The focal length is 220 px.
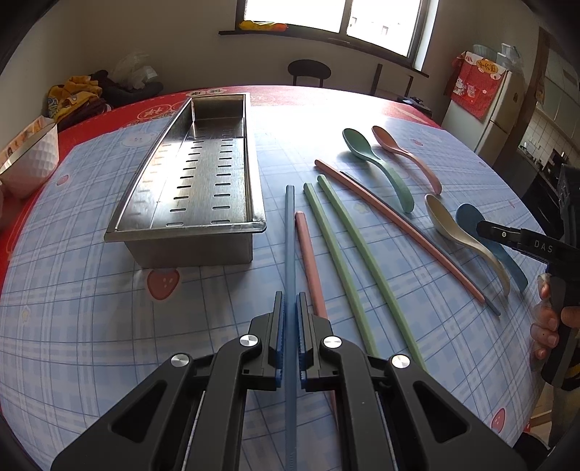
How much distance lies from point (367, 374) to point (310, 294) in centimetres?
8.0

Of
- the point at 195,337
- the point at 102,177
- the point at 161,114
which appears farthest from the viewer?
the point at 161,114

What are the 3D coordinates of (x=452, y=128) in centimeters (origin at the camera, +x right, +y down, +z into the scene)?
(137.2, -94.5, 130.9)

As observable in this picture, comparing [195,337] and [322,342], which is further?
[195,337]

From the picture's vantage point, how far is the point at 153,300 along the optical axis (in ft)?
0.390

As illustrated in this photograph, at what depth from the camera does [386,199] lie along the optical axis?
0.693 feet

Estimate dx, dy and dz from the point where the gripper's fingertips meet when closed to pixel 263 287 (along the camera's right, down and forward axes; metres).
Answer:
(-0.015, -0.006, 0.006)

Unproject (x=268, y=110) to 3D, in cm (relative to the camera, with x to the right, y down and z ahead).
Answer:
(-3.5, -22.7, 34.0)

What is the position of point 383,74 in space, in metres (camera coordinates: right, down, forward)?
(0.663, -1.167, 1.131)

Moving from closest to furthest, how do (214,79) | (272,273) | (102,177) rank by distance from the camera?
(272,273) < (102,177) < (214,79)

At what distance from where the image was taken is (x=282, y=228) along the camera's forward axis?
169mm

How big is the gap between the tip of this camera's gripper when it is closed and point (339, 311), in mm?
33

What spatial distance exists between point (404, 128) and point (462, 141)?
1.561 meters

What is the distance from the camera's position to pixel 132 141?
246 mm

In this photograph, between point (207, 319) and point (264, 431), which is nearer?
point (264, 431)

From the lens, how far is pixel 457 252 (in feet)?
0.583

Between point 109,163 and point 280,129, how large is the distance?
242mm

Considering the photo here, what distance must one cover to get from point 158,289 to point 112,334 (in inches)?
1.81

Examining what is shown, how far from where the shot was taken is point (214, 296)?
12.8 centimetres

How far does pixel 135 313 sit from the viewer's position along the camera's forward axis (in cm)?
11.1

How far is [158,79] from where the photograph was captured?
0.788 meters

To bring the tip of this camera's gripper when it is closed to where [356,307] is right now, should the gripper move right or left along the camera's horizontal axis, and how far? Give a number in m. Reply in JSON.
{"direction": "right", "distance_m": 0.042}

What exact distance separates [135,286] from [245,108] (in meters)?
0.226

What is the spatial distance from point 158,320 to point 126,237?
0.053 m

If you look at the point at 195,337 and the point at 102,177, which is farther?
the point at 102,177

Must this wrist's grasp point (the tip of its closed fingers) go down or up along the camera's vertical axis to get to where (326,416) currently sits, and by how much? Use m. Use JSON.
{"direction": "down", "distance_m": 0.058}

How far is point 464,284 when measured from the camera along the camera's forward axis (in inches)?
5.99
